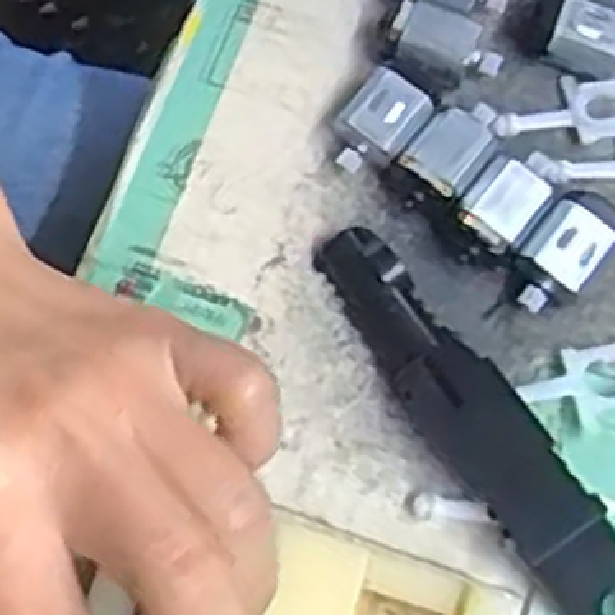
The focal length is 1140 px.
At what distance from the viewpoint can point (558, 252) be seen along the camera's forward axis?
0.951ft

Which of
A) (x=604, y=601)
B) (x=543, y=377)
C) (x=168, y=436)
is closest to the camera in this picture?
(x=168, y=436)

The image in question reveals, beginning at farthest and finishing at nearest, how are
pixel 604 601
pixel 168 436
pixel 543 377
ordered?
1. pixel 543 377
2. pixel 604 601
3. pixel 168 436

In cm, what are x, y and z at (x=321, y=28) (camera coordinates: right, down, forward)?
(0.4, -7.9, 32.2)

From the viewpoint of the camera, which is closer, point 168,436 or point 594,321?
point 168,436

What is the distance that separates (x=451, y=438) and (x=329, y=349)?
3.8cm

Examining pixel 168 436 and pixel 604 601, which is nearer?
pixel 168 436

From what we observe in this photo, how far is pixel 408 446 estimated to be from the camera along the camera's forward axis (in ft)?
0.948

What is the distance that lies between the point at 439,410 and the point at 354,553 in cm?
4.2

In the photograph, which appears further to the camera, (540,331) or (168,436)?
(540,331)

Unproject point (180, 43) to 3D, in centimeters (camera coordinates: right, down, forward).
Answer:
(-3.6, -7.5, 32.0)

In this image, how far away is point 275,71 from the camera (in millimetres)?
317

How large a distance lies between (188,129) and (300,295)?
0.187 ft

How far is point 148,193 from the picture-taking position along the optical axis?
1.006ft

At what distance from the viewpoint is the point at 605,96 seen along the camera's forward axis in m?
0.316

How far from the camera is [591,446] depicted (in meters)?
0.291

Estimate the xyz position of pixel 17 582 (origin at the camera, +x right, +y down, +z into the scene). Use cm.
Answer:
(-5.4, 5.1, 21.3)

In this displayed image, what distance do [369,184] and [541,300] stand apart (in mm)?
55

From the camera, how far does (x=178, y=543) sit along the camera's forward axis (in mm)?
203

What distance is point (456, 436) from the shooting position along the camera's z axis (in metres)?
0.280

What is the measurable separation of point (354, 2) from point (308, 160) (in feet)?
0.167

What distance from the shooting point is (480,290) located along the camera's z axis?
30.1cm

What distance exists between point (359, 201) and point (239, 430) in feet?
0.327
